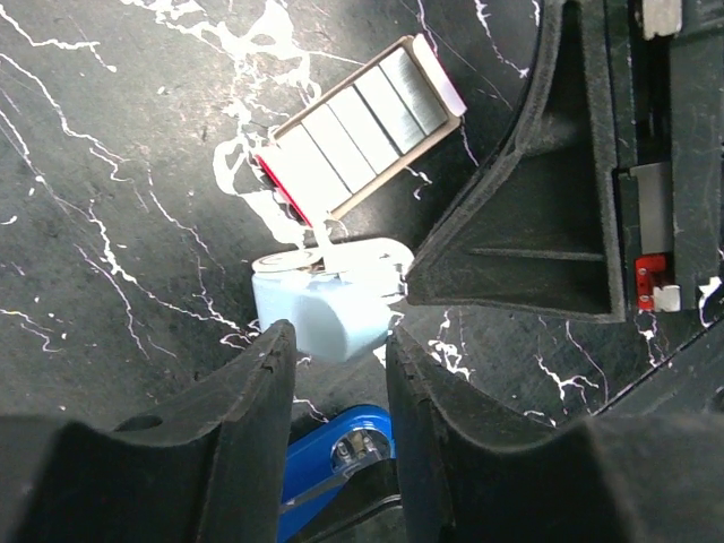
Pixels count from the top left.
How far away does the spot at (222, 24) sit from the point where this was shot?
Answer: The camera is 181 millimetres from the spot at (222, 24).
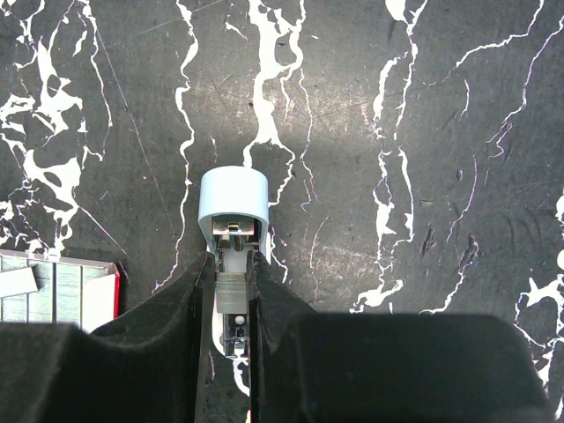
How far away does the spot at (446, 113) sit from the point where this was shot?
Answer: The camera is 180 millimetres from the spot at (446, 113).
